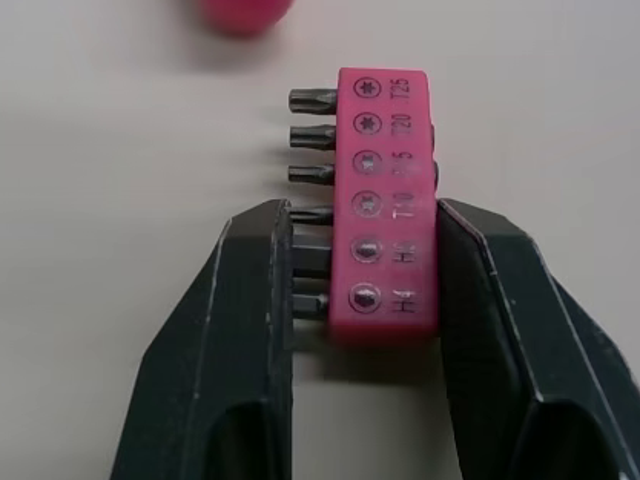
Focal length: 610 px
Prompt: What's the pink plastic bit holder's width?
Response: 0.016m

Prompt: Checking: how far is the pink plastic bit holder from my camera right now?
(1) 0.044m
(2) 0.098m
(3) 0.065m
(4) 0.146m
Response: 2

